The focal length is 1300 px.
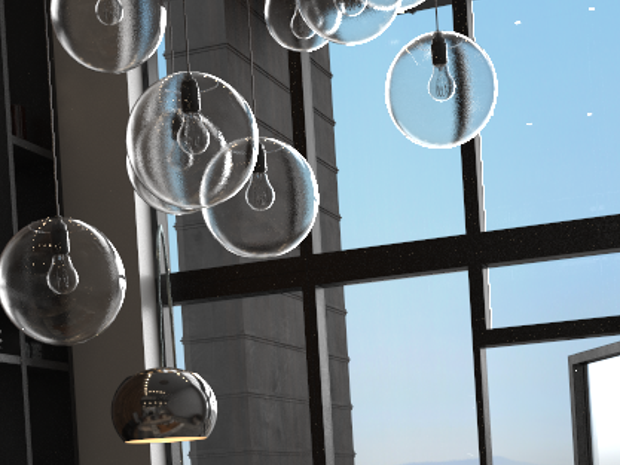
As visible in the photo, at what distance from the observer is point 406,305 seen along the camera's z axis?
6.53 meters

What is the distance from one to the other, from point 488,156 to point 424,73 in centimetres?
379

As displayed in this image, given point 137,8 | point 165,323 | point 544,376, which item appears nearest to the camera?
point 137,8

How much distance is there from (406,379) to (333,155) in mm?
1205

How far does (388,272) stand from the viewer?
6481mm

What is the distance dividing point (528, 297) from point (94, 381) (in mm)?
2268

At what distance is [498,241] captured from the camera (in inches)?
248

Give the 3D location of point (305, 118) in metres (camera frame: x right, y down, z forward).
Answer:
(-0.02, -0.55, 6.79)

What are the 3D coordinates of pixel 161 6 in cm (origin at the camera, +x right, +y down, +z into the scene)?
(-31, -45, 285)

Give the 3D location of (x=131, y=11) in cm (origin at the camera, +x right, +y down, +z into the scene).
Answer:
(-36, -43, 278)

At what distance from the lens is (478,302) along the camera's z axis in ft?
20.6

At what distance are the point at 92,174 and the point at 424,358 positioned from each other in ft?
6.52

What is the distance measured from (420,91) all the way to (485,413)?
3673mm

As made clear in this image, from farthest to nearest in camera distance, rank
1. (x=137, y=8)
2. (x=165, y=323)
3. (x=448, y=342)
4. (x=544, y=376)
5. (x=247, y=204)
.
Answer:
1. (x=544, y=376)
2. (x=165, y=323)
3. (x=448, y=342)
4. (x=137, y=8)
5. (x=247, y=204)

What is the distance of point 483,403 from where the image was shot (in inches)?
244

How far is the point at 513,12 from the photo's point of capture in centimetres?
659

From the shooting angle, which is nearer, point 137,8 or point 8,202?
point 137,8

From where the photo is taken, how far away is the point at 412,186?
6.62 m

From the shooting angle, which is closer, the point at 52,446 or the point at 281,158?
the point at 281,158

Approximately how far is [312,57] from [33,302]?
4682mm

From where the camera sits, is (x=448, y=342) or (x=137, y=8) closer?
(x=137, y=8)

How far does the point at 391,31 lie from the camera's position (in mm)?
6803

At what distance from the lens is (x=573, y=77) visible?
21.1ft
